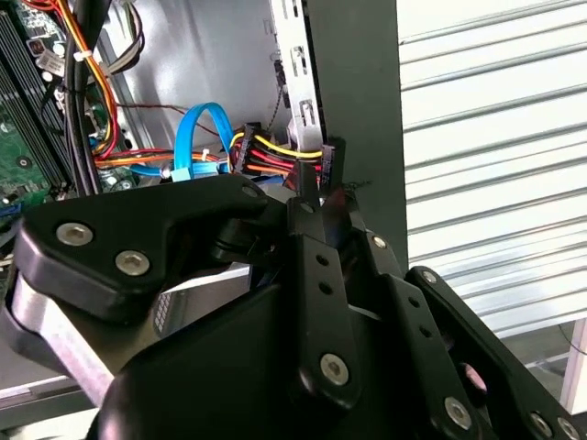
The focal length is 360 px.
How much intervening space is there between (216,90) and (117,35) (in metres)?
0.084

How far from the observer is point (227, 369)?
2.50 inches

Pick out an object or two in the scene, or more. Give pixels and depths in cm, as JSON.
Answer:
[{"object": "power connector", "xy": [326, 158], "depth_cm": 15.7}]

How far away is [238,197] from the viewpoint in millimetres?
107

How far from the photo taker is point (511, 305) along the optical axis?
1.560 ft

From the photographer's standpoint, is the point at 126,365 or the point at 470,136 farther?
the point at 470,136

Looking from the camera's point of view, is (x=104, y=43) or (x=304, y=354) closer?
(x=304, y=354)

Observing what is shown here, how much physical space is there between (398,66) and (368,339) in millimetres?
117

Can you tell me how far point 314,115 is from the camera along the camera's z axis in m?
0.162

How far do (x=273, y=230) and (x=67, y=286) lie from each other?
0.062 meters

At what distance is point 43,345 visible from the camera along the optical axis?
75 mm

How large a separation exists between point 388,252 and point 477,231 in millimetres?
342

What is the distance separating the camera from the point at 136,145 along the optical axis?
320 mm

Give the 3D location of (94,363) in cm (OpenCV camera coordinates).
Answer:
(-3.4, 2.5, 6.2)

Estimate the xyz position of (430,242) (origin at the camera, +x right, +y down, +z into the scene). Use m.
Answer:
(0.159, 0.028, 0.416)

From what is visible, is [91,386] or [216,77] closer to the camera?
[91,386]

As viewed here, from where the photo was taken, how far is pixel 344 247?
134 mm

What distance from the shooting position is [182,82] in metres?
0.303
